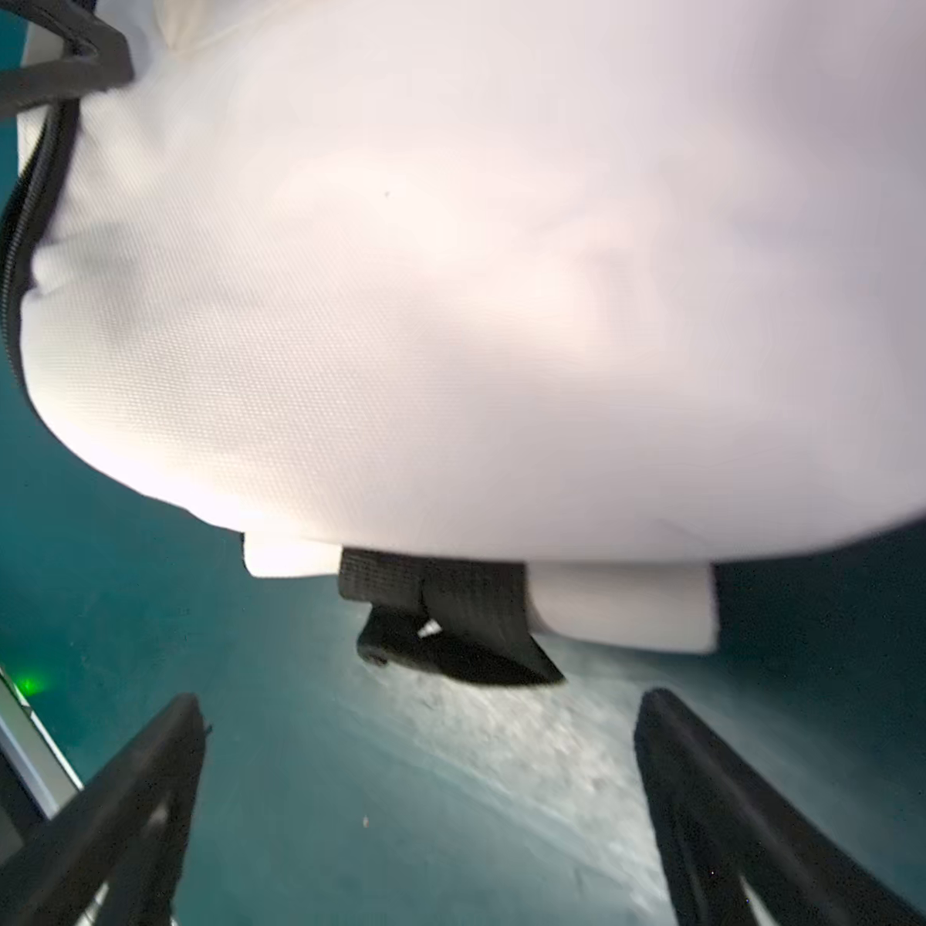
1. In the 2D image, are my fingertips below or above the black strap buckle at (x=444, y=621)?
The fingertips appear below the black strap buckle at (x=444, y=621) in the 2D image.
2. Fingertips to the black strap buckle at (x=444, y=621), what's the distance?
I'd put it at 3.1 centimetres.
